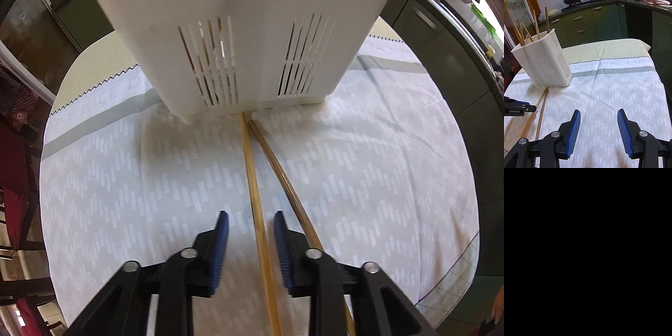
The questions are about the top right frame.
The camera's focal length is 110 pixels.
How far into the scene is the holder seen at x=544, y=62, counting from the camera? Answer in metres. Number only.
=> 0.260
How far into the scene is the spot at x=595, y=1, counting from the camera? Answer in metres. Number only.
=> 1.415
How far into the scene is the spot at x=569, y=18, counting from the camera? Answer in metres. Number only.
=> 1.422
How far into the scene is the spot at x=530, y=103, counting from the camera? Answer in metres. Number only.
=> 0.321
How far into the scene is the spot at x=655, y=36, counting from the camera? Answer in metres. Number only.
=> 0.780
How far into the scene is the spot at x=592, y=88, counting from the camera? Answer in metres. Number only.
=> 0.290
